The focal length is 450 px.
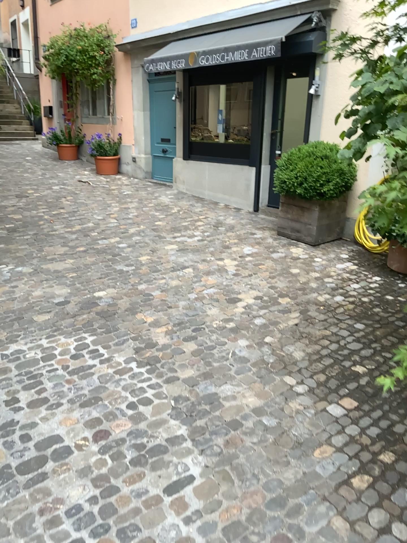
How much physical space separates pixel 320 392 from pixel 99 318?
169cm

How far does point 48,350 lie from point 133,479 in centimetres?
127

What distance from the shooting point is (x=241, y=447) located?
220cm

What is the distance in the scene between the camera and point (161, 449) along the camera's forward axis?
216 cm

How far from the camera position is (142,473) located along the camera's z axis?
202 centimetres

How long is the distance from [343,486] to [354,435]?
357mm

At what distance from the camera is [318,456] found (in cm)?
216

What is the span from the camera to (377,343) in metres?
3.19

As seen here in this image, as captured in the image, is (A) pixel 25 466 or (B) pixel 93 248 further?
(B) pixel 93 248

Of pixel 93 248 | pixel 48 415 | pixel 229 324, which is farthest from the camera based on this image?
pixel 93 248

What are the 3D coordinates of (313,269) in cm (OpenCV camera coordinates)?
(113, 4, 459)

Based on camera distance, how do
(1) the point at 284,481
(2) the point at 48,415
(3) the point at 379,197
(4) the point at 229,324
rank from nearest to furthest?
(3) the point at 379,197
(1) the point at 284,481
(2) the point at 48,415
(4) the point at 229,324

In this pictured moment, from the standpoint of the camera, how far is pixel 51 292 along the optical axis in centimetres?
382

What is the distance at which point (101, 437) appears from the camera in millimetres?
2227

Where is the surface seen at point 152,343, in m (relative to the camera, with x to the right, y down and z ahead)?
(-0.34, 0.54, 3.11)

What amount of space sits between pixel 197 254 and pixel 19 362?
7.93ft

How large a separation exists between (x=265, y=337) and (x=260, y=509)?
148cm

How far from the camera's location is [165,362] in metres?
2.89

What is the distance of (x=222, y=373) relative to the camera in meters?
2.81

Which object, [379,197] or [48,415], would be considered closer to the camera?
[379,197]

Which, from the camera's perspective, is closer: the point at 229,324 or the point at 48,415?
the point at 48,415

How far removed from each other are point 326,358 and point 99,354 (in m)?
1.49

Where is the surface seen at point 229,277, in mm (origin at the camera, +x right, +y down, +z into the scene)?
(249, 117, 4289)
